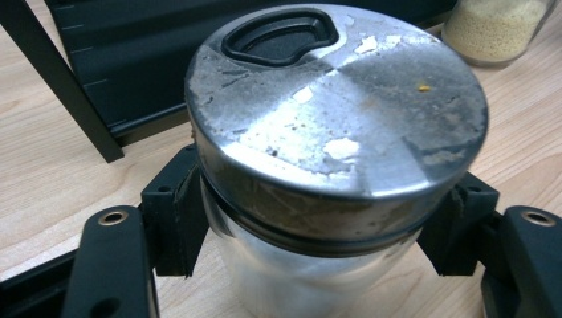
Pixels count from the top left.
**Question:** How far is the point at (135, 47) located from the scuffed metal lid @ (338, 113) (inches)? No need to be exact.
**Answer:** 9 inches.

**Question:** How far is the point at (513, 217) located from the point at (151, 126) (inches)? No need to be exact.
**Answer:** 7 inches.

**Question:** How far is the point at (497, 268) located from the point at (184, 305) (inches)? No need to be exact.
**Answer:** 5 inches.

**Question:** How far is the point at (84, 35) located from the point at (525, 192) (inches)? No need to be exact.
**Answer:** 13 inches.

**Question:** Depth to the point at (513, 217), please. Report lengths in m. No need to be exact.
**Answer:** 0.07 meters.

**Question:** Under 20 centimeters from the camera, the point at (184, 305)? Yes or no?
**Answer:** Yes.

